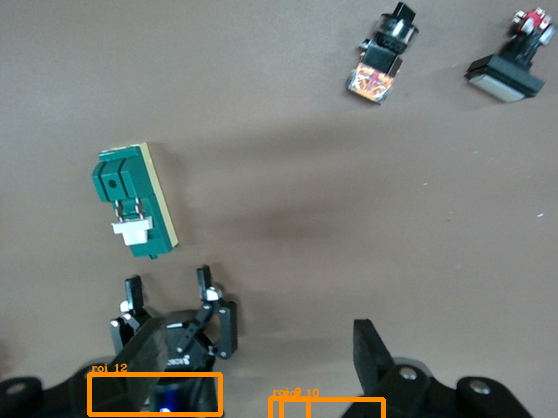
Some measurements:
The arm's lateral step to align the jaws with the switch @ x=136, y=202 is 13.5 cm left.
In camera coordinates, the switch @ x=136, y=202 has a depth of 34.2 cm.
